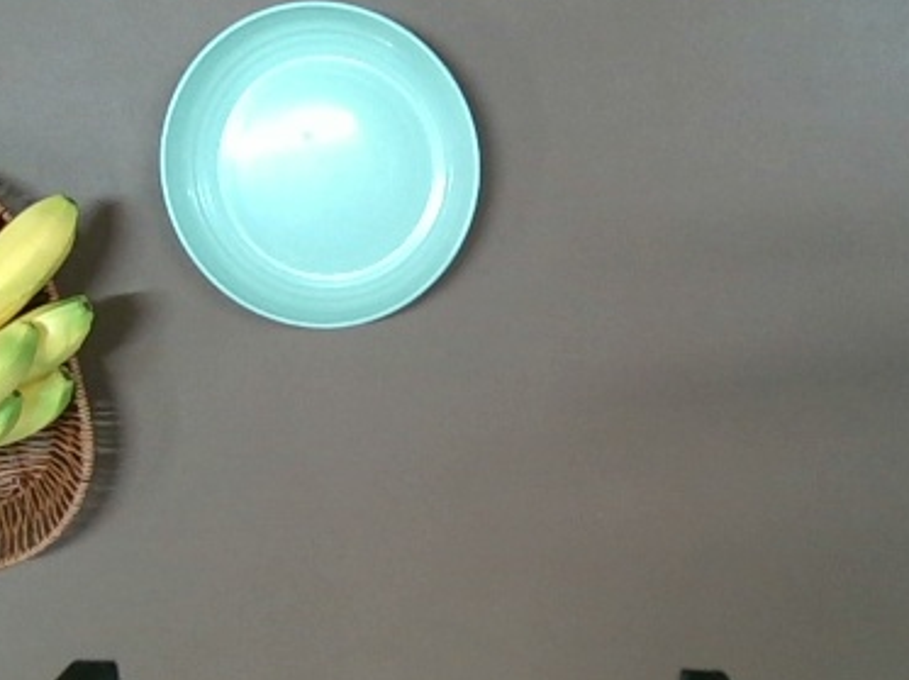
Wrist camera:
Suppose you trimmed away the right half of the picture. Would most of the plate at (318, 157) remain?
Yes.

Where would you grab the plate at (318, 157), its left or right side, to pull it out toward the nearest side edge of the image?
Left.

